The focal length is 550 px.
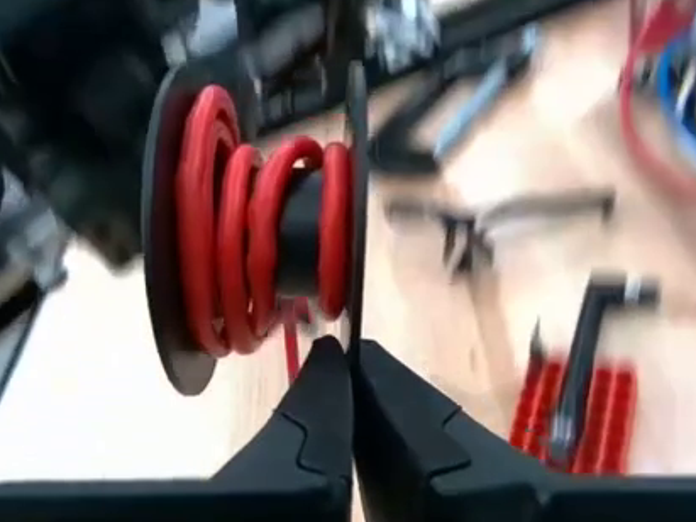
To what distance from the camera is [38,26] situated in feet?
0.460

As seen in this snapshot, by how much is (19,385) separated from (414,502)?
0.495m

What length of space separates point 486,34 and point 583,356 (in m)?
0.342

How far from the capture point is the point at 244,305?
10.1cm

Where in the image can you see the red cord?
(259, 226)

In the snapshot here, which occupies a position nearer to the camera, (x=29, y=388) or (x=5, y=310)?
(x=5, y=310)

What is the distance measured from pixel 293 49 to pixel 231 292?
0.138m

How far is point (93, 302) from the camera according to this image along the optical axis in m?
0.494

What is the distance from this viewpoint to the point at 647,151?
0.356m

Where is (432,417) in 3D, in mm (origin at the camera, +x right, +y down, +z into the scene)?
(11, 20, 72)

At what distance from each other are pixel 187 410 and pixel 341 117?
316 mm

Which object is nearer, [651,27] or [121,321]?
[651,27]

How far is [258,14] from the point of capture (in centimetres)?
19.0

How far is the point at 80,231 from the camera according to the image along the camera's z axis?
15.3cm

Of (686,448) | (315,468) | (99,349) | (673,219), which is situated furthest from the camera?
(99,349)

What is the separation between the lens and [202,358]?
0.343 feet

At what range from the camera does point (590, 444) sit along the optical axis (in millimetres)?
241

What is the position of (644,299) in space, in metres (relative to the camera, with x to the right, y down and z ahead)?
(0.144, 0.019, 0.282)

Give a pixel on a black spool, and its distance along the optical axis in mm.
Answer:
(165, 249), 93 mm
